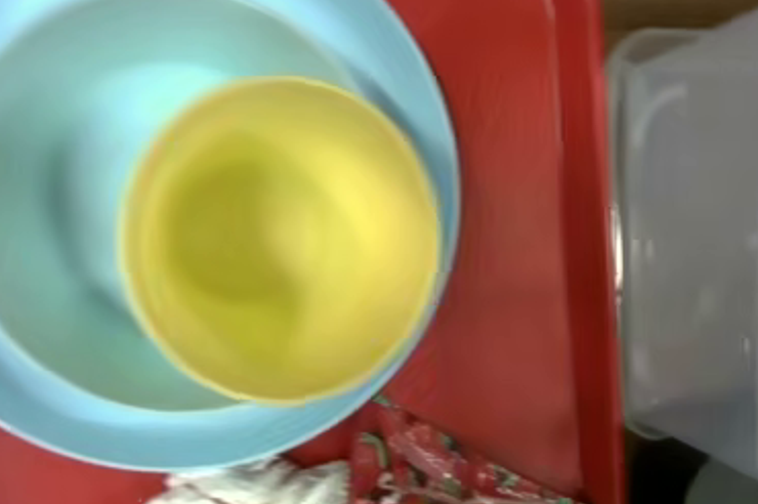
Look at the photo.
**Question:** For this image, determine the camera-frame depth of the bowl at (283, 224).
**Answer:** 0.236 m

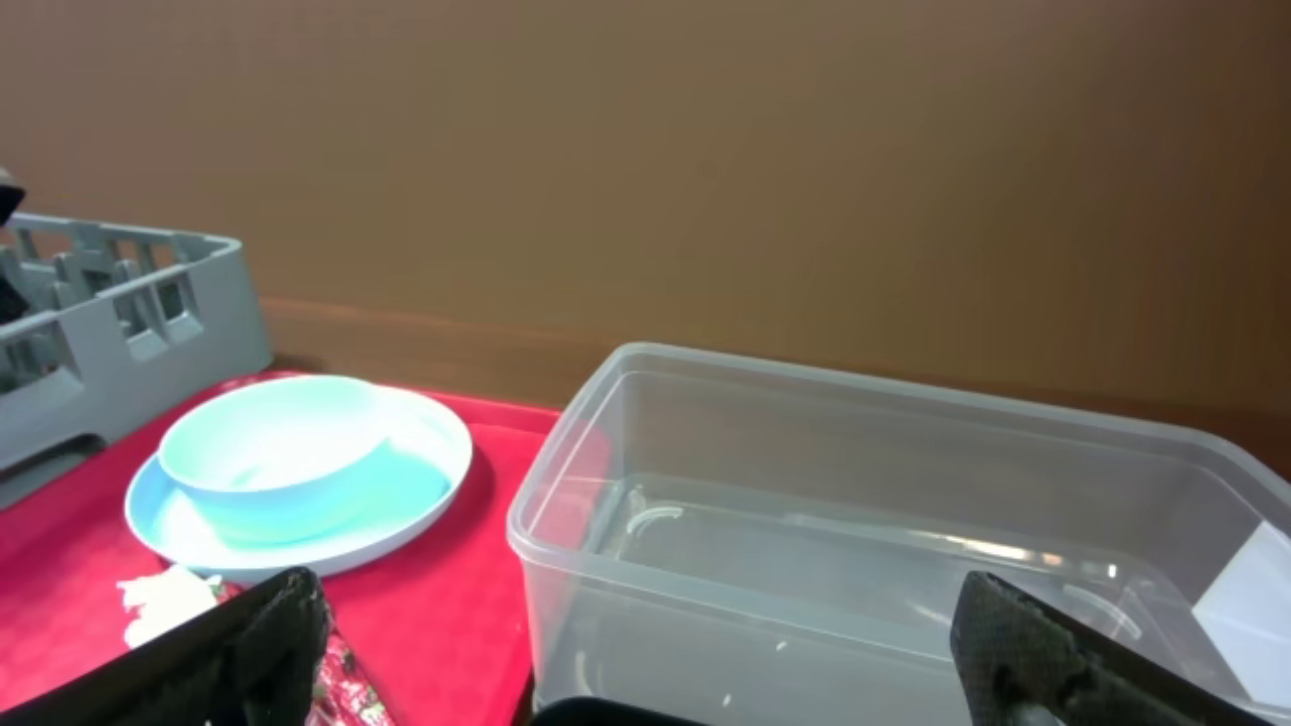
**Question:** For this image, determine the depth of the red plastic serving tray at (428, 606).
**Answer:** 0.320 m

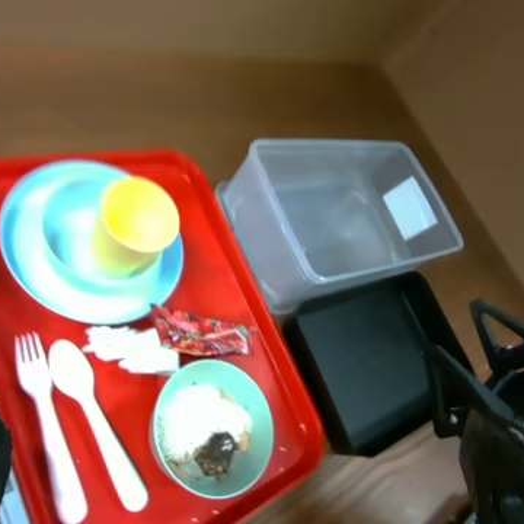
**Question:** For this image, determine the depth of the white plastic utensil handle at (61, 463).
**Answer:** 0.384 m

